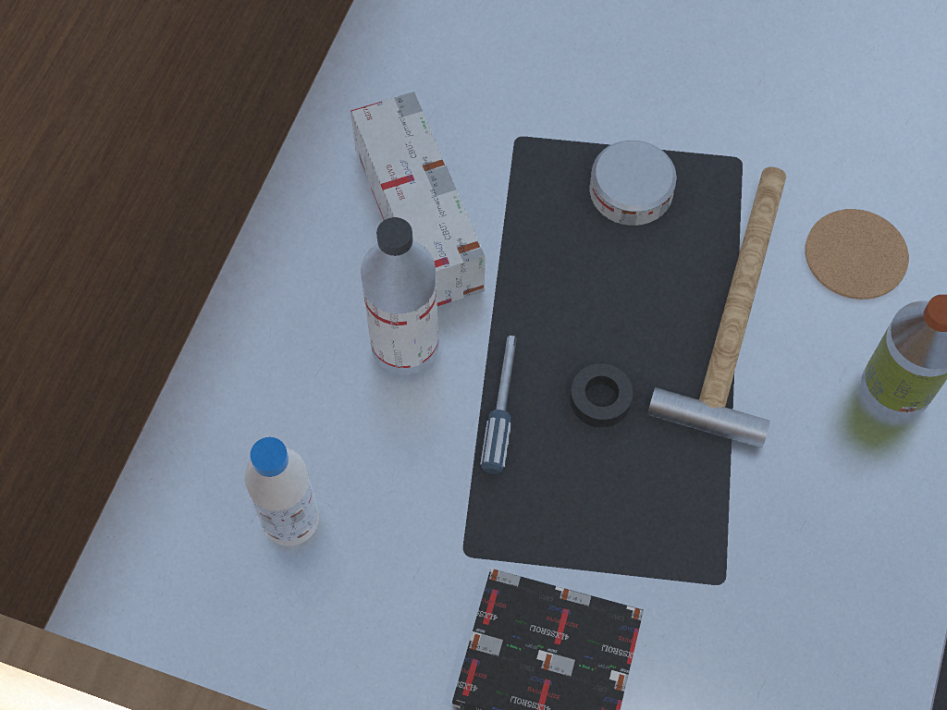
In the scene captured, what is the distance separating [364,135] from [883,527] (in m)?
0.617

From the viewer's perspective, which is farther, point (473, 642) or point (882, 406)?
point (882, 406)

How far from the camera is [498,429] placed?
51.66 inches

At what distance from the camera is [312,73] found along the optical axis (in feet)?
6.589

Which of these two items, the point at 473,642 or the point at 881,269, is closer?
the point at 473,642

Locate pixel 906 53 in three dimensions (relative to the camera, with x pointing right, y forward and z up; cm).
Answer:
(46.7, 153.1, 32.5)

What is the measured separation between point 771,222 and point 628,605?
424 millimetres

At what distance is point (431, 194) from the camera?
1.367 metres

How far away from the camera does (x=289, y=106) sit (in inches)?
76.98

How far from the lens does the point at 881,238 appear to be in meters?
1.424

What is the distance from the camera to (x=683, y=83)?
59.58 inches

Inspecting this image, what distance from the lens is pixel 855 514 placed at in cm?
129.8

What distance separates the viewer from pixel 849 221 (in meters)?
1.432

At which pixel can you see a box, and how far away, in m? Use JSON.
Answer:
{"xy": [546, 649], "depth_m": 1.219}

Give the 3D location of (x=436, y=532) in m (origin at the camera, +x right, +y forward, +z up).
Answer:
(-0.034, 1.290, -0.162)

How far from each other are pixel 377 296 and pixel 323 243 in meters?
0.214

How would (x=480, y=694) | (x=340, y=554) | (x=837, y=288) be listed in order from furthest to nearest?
(x=837, y=288) > (x=340, y=554) > (x=480, y=694)

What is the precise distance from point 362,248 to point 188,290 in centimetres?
44.7
